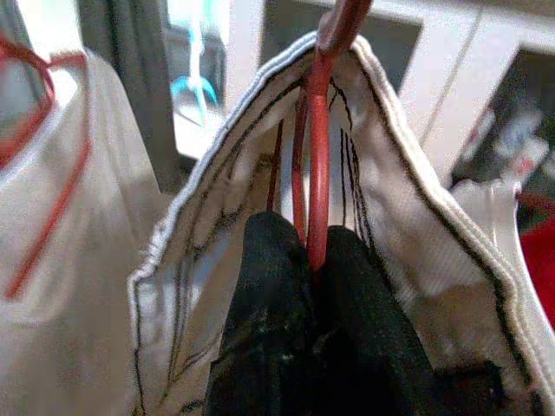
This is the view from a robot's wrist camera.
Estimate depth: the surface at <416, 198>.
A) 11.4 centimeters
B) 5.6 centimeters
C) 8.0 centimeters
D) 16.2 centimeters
C)
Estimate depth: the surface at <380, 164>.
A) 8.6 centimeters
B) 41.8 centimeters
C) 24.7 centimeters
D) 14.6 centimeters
A)
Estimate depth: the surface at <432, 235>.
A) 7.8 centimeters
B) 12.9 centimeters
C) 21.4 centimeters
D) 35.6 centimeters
A)
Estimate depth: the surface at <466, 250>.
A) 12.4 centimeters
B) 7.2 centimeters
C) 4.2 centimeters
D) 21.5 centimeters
B)
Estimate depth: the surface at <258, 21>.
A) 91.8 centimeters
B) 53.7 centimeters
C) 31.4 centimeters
B)
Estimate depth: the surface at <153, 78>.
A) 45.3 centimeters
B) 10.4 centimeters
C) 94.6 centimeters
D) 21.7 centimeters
C)
